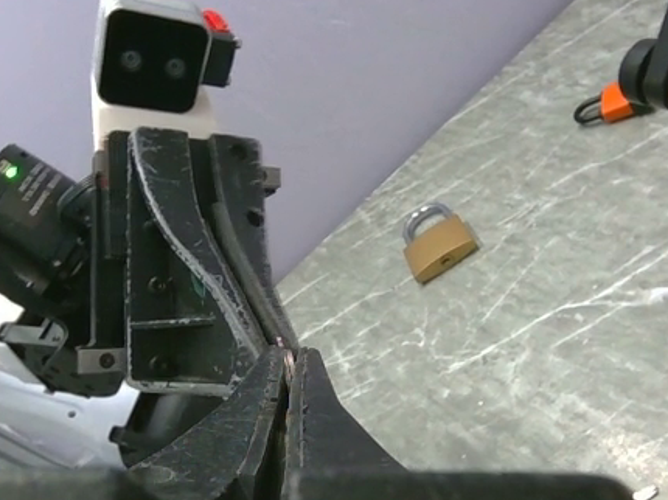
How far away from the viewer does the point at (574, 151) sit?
23.4 inches

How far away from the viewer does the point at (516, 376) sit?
18.3 inches

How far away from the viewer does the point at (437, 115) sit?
32.0 inches

